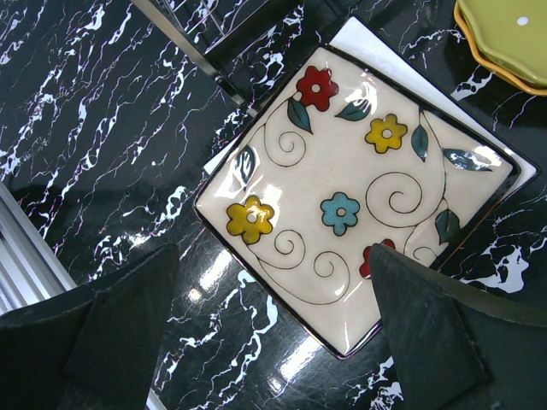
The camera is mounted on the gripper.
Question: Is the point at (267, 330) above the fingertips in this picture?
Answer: No.

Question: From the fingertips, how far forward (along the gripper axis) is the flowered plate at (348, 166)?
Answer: Roughly 14.2cm.

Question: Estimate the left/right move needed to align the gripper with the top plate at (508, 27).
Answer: It's 19.4cm right.

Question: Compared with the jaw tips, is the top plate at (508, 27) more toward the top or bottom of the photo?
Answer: The top plate at (508, 27) is nearer the top of the photo than the jaw tips.

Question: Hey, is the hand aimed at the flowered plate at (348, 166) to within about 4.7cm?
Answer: no

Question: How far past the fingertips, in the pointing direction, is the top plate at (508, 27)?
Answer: About 20.9cm along the axis.

